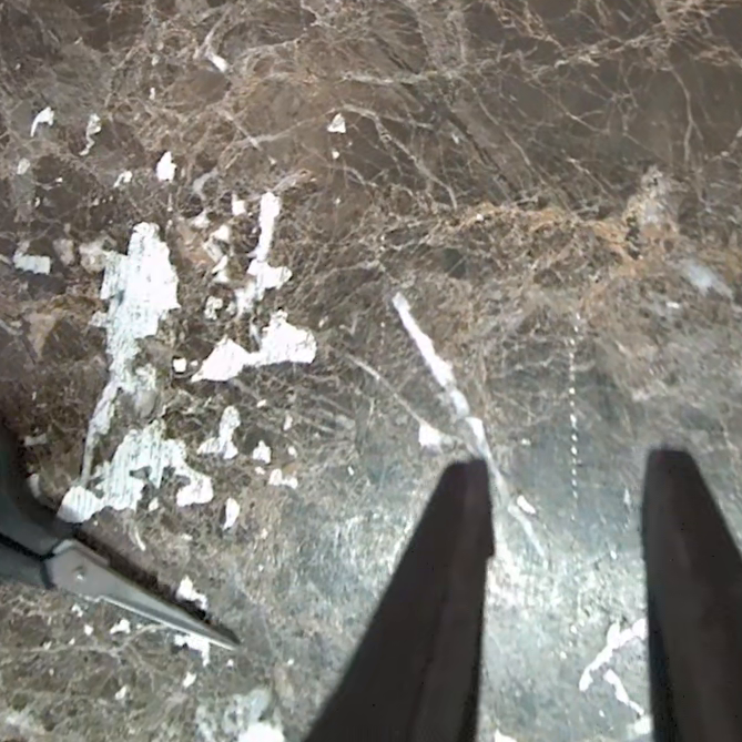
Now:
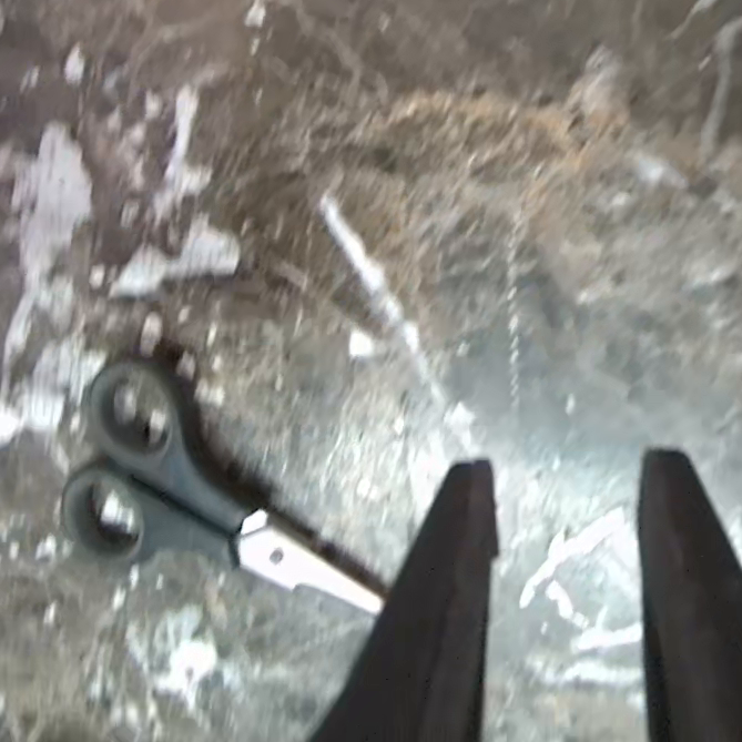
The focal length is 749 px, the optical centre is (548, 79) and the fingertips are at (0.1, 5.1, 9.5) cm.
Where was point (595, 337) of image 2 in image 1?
[649, 433]
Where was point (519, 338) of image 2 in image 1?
[579, 433]
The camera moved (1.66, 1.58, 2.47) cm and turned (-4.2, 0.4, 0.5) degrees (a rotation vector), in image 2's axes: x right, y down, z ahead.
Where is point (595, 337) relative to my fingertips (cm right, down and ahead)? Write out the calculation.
Match in image 1: (649, 433)
Lens distortion: small
With the camera's turn undone = (649, 433) rotated by (4.2, -0.4, -0.5) degrees = (643, 367)
Parallax in x = 643 − 595 = 48 px
Pixels from centre = 643 − 548 = 95 px
Depth = (focal length × move right − pixels from centre × move ahead) / parallax = (749 × 1.66 − 95 × 2.47) / 48 = (1243.34 − 234.65) / 48 = 1008.69 / 48 = 21.0 cm
Right of the camera ≈ 1.3 cm
Down from the camera ≈ 6.8 cm
Offset = (right, down, depth) − fingertips = (1.3, 6.8, 21.0) − (0.1, 5.1, 9.5) = (1.2, 1.7, 11.5) cm
Is that point where the fingertips would close? no
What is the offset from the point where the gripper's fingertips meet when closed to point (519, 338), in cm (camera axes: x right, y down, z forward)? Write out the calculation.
Match in image 1: (579, 433)
Lens distortion: small
With the camera's turn undone = (579, 433) rotated by (4.2, -0.4, -0.5) degrees = (576, 368)
Parallax in x = 576 − 519 = 57 px
Pixels from centre = 576 − 548 = 28 px
Depth = (focal length × move right − pixels from centre × move ahead) / parallax = (749 × 1.66 − 28 × 2.47) / 57 = (1243.34 − 69.16) / 57 = 1174.18 / 57 = 20.6 cm
Right of the camera ≈ -0.8 cm
Down from the camera ≈ 6.6 cm
Offset = (right, down, depth) − fingertips = (-0.8, 6.6, 20.6) − (0.1, 5.1, 9.5) = (-0.9, 1.5, 11.1) cm
Is that point where the fingertips would close? no
